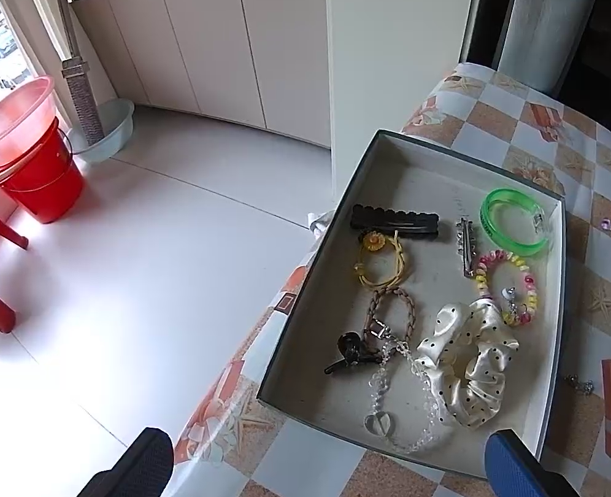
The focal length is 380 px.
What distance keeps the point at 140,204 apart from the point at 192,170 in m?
0.207

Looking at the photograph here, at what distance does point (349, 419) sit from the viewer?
253 millimetres

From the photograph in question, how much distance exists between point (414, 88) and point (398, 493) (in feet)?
2.176

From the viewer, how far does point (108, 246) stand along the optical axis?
1102 mm

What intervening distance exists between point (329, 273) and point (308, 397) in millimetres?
103

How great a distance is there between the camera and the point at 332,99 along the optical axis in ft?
2.599

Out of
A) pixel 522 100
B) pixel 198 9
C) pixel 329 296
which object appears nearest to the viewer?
pixel 329 296

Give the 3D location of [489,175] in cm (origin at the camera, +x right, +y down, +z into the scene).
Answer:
(18.4, -8.1, 35.0)

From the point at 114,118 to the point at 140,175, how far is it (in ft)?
1.109

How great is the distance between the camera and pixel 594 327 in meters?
0.277

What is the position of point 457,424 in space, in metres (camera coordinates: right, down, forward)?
(0.114, 0.128, 0.243)

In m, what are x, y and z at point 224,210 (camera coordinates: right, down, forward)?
(-0.243, -0.120, 1.121)

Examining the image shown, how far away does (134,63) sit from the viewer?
1187 mm

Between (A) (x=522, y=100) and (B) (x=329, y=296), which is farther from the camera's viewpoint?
(A) (x=522, y=100)

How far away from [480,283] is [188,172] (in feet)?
3.648

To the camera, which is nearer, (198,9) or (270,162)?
(198,9)

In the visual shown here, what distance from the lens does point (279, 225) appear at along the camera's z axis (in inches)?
42.17

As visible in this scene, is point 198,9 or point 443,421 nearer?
point 443,421

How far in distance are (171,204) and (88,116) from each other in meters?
0.572

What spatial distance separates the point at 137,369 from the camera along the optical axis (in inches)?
34.57

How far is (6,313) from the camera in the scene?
3.120 ft

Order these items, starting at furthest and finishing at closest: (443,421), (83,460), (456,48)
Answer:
(83,460)
(456,48)
(443,421)

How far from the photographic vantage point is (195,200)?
1.155 meters
